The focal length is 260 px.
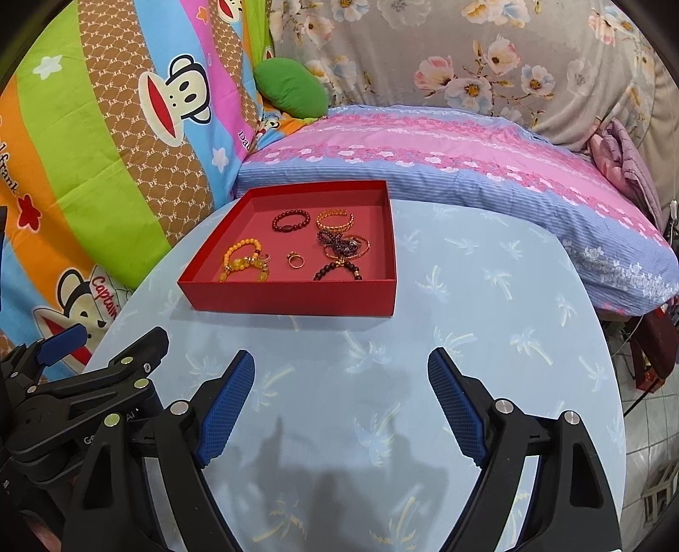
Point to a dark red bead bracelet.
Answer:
(291, 221)

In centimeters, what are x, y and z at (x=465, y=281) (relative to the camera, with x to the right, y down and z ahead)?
(14.9, -0.5, 28.9)

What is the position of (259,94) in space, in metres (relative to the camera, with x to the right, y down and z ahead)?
(-0.297, -0.699, 0.743)

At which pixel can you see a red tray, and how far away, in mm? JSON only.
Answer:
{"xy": [288, 295], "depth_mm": 253}

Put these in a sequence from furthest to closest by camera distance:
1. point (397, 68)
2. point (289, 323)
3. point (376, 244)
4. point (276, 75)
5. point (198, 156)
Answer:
point (397, 68), point (276, 75), point (198, 156), point (376, 244), point (289, 323)

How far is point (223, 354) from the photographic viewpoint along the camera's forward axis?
247 mm

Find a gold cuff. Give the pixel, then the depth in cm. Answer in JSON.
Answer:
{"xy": [335, 220], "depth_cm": 40.8}

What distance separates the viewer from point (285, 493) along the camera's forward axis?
0.151 metres

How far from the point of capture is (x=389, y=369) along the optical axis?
223 millimetres

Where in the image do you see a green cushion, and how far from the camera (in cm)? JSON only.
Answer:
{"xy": [293, 87], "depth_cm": 75.9}

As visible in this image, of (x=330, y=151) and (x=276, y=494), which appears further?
(x=330, y=151)

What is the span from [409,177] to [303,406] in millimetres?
430

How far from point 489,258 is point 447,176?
0.692 feet

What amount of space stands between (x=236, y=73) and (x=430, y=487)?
88.5 centimetres

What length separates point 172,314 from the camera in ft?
0.958

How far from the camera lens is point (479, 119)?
0.828 m

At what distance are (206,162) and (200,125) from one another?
0.088 meters

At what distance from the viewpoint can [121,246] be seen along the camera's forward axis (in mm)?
313

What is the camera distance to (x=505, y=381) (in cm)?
19.5

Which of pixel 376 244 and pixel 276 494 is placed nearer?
pixel 276 494

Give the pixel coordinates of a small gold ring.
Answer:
(296, 260)

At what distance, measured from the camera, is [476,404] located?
0.241 feet
